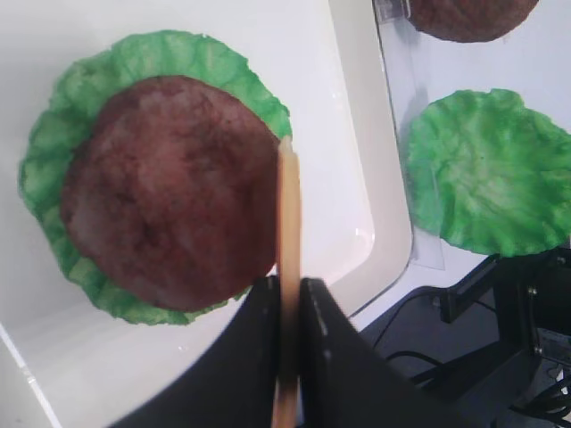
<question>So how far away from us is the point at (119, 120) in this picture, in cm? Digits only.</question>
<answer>15.3</answer>
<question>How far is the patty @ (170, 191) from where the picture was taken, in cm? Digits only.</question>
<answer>16.3</answer>
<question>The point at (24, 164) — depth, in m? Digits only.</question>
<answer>0.155</answer>
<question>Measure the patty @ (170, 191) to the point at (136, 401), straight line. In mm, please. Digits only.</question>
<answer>114</answer>
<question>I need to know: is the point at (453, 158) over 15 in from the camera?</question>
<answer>No</answer>
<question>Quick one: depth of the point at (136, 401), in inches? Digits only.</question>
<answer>8.3</answer>
